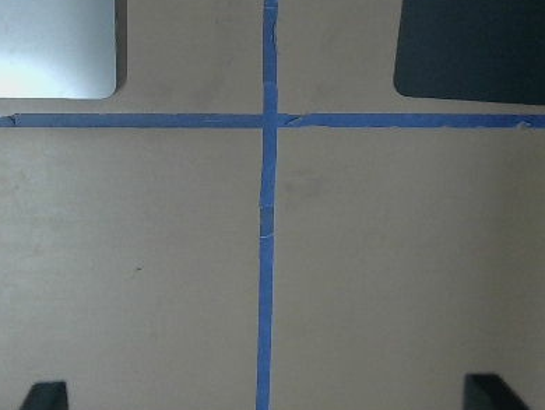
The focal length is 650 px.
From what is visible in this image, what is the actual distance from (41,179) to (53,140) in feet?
0.099

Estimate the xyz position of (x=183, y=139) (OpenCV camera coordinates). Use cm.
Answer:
(-6.2, -4.6, 44.9)

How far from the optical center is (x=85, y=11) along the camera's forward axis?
1.360ft

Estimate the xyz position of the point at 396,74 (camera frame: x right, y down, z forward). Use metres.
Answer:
(0.085, -0.090, 0.449)

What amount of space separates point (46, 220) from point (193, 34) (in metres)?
0.170

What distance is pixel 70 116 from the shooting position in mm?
437

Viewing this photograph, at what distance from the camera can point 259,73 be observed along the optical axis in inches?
17.36

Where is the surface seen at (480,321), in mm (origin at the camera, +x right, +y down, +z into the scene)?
(154, 86, 505)

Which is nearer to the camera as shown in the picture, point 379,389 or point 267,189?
point 267,189

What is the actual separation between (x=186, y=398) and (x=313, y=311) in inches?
4.67

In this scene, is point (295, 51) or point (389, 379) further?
point (389, 379)

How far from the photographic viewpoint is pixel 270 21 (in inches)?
17.01

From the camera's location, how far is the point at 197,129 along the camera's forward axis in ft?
1.469

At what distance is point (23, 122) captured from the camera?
43.5cm

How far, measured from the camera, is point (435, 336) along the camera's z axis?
50.6cm

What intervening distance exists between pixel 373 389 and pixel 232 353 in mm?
112

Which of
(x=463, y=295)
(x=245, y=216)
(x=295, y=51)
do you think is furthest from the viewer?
(x=463, y=295)

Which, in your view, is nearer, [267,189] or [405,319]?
[267,189]

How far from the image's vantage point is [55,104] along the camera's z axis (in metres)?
0.434

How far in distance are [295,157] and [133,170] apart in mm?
115

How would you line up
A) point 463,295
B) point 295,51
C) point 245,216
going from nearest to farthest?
point 295,51
point 245,216
point 463,295

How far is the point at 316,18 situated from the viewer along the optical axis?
434mm

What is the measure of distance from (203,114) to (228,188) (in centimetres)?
5.6
